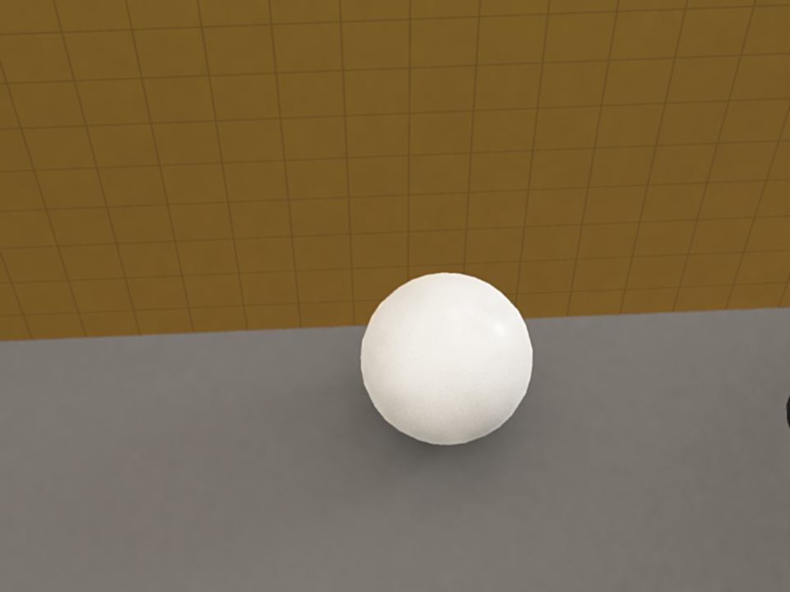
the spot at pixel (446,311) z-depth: 506 millimeters.
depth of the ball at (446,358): 500 millimeters.
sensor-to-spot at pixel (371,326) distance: 522 millimeters.
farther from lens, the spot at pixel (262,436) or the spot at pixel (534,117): The spot at pixel (534,117).
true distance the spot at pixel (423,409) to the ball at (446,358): 20 millimeters.
